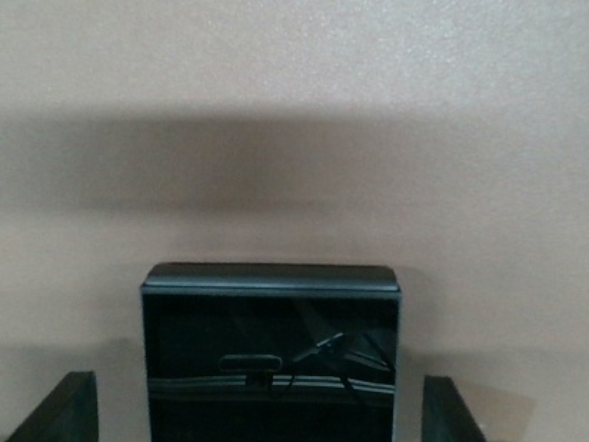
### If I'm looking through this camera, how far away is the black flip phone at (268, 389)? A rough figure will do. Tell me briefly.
Maybe 0.15 m.

